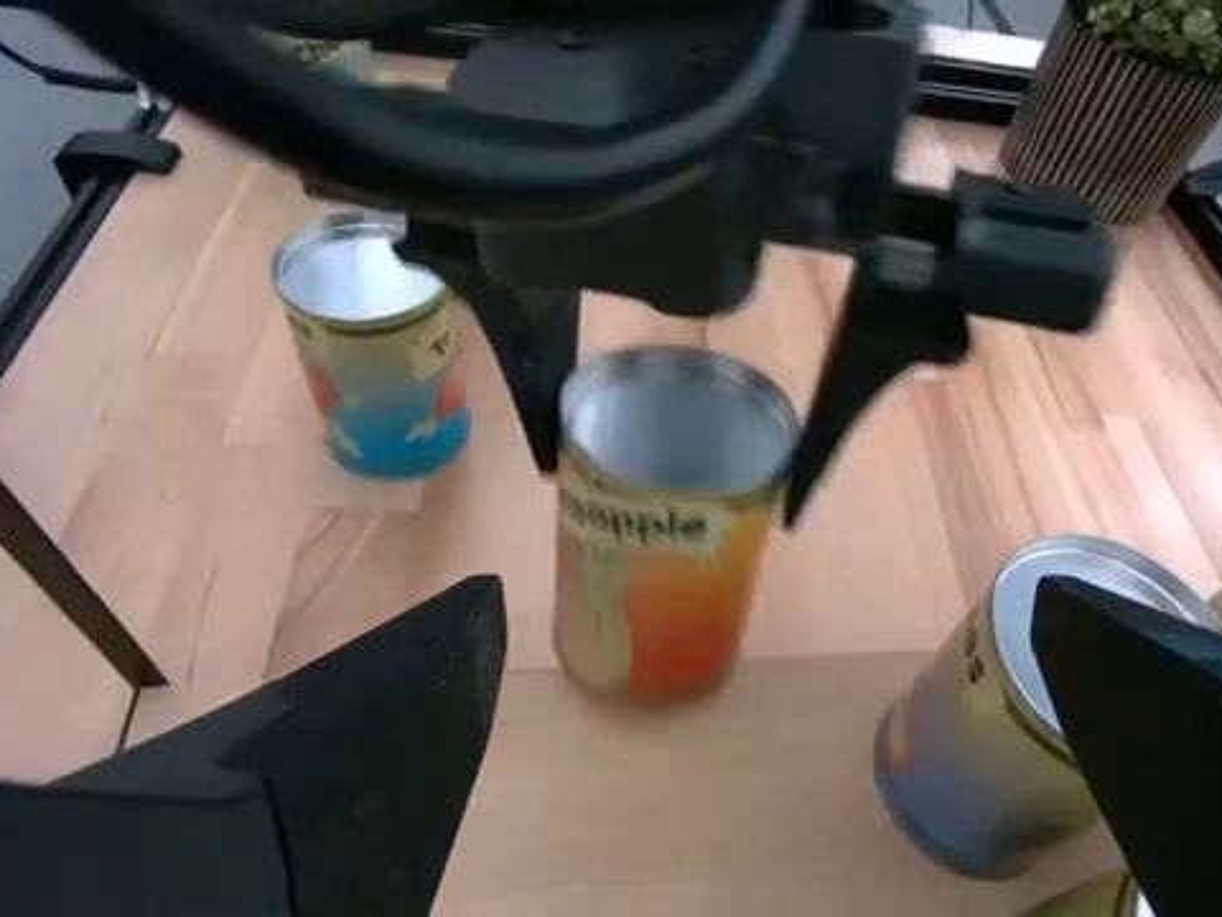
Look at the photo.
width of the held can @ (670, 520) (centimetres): 6
